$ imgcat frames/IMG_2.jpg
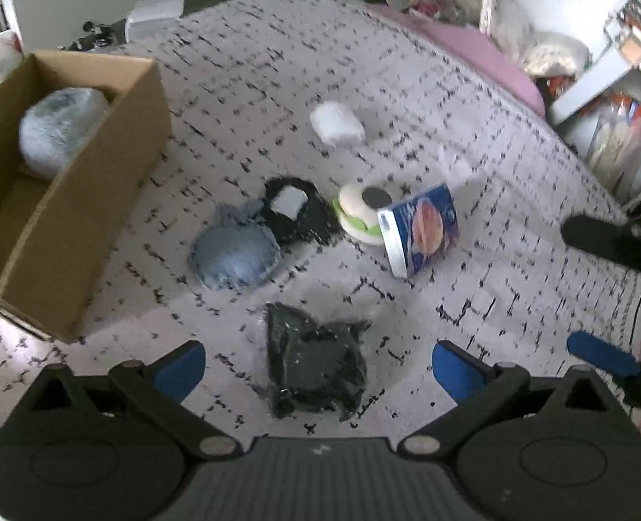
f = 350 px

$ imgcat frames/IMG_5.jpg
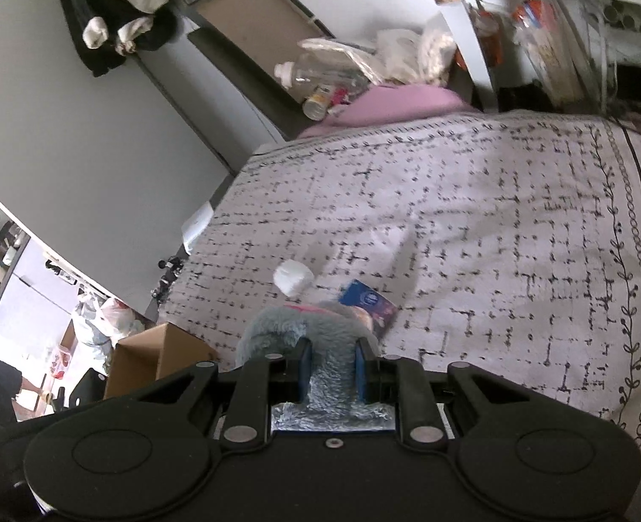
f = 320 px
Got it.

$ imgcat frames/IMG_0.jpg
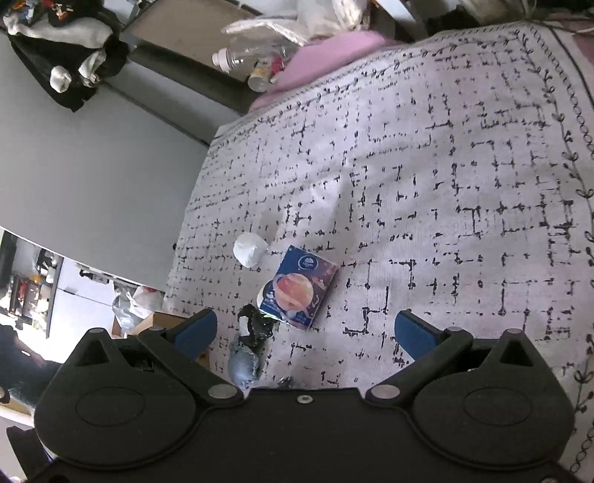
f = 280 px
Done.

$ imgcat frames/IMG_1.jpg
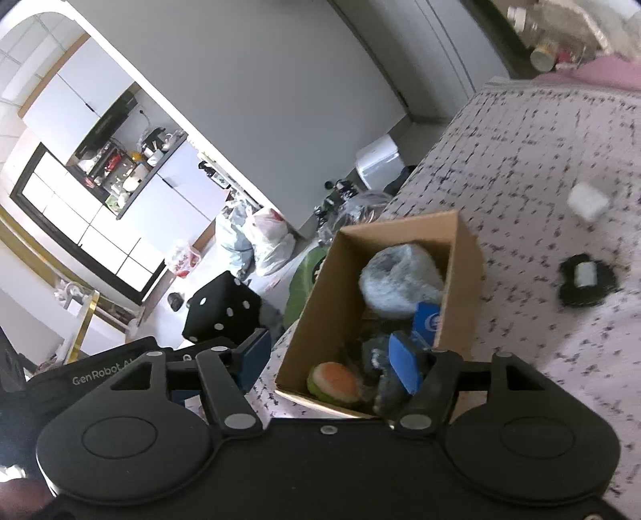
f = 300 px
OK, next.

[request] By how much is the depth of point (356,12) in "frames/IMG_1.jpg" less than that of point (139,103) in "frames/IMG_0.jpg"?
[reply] 18.2 centimetres.
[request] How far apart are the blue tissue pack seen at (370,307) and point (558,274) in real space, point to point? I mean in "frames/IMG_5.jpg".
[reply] 19.4 centimetres.
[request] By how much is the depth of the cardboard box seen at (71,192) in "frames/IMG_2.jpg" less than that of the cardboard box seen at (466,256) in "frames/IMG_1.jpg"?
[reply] 9.5 centimetres.
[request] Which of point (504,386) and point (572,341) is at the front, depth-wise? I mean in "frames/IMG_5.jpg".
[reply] Point (504,386).
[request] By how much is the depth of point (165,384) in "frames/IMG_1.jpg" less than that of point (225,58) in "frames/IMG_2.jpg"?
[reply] 27.9 centimetres.
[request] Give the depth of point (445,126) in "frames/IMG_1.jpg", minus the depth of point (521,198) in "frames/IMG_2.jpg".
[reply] 99.3 centimetres.
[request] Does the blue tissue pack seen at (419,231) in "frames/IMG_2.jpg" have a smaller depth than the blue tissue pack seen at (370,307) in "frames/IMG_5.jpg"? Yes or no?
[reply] Yes.
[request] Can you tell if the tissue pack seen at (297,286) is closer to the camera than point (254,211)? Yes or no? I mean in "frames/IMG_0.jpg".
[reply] Yes.
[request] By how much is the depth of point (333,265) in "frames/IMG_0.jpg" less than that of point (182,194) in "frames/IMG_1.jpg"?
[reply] 186.9 centimetres.
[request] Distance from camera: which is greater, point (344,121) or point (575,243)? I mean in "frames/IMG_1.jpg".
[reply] Point (344,121).
